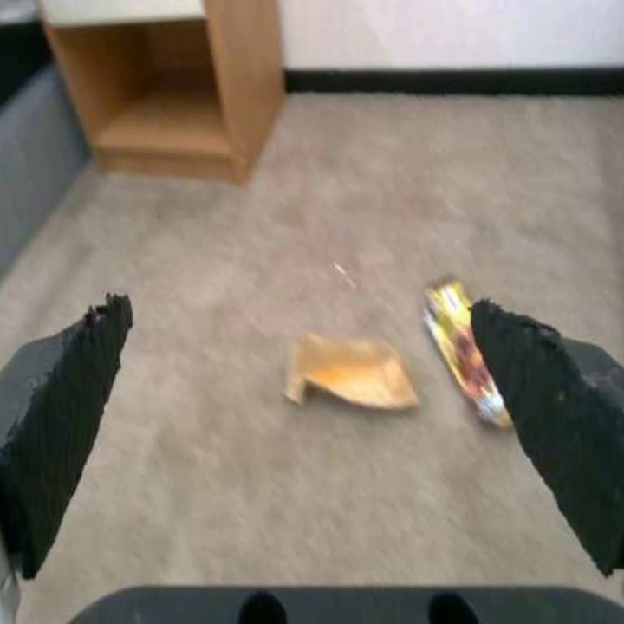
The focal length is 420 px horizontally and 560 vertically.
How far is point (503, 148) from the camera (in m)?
0.864
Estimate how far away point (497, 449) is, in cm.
54.3
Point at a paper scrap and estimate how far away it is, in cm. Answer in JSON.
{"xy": [353, 373], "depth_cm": 57.7}
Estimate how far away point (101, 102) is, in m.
1.029
